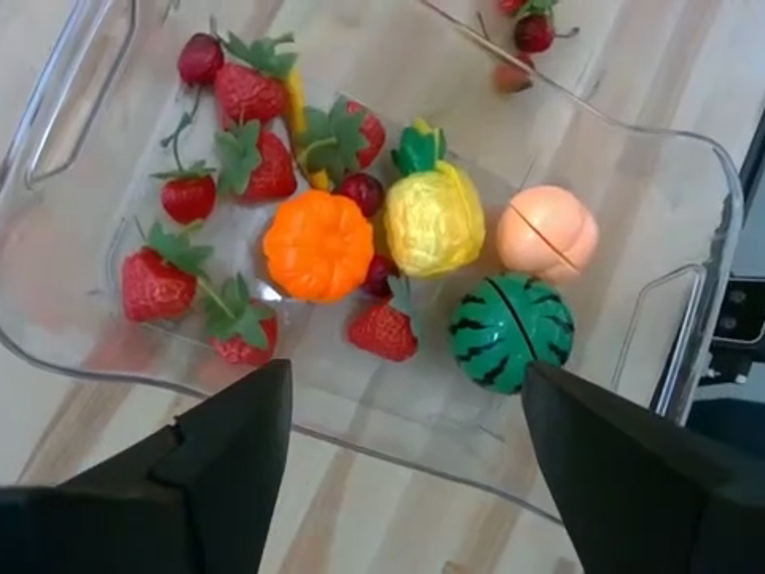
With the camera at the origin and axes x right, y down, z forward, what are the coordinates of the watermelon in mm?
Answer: (69, 15, 239)
